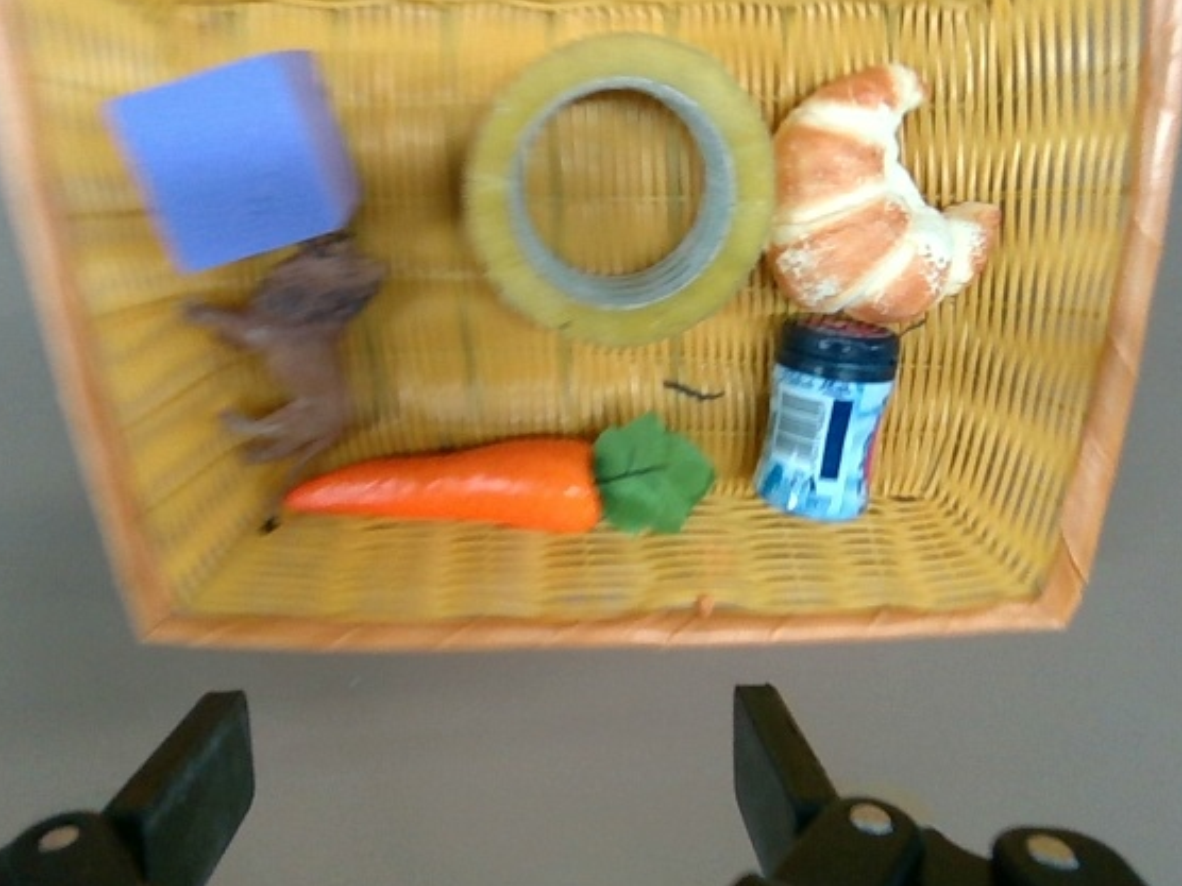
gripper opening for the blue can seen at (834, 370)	4.2 centimeters
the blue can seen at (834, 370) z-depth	32.3 centimeters
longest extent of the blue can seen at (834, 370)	8.1 centimeters
